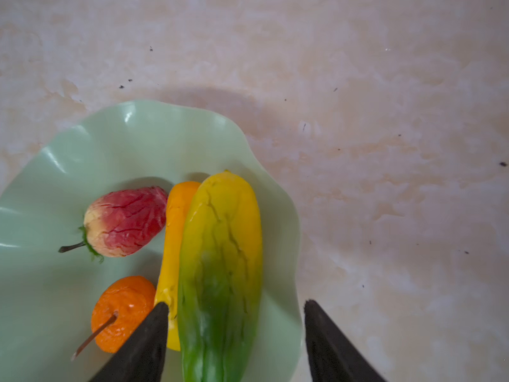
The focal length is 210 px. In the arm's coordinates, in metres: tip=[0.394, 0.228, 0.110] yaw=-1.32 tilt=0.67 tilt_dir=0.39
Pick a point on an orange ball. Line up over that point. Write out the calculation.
Orange ball: pixel (127, 299)
Going straight down, the gripper lands at: (237, 297)
Gap right in the image ≈ -0.085 m
Gap up in the image ≈ -0.011 m
Image right, in the arm's axes = (cos(yaw), sin(yaw)) = (cos(-1.32), sin(-1.32)) = (0.248, -0.969)
Image up, in the arm's axes = (-sin(yaw), cos(yaw)) = (0.969, 0.248)
Move = gap right × image right + gap up × image up = -0.085 × (0.248, -0.969) + (-0.011) × (0.969, 0.248) = (-0.032, 0.080) m
New position = tip + move = (0.394, 0.228) + (-0.032, 0.080) = (0.362, 0.308) m
Length of the move = √((-0.032)² + 0.080²) = 0.086 m
Lined up already (within 0.02 m)? 0.086 ≥ 0.02, so no
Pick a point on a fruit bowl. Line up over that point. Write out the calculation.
Fruit bowl: pixel (142, 144)
Going straight down, the gripper lands at: (237, 297)
Gap right in the image ≈ -0.080 m
Gap up in the image ≈ 0.100 m
Image right, in the arm's axes = (cos(yaw), sin(yaw)) = (cos(-1.32), sin(-1.32)) = (0.248, -0.969)
Image up, in the arm's axes = (-sin(yaw), cos(yaw)) = (0.969, 0.248)
Move = gap right × image right + gap up × image up = -0.080 × (0.248, -0.969) + 0.100 × (0.969, 0.248) = (0.077, 0.102) m
New position = tip + move = (0.394, 0.228) + (0.077, 0.102) = (0.471, 0.330) m
Length of the move = √(0.077² + 0.102²) = 0.128 m
Lined up already (within 0.02 m)? 0.128 ≥ 0.02, so no
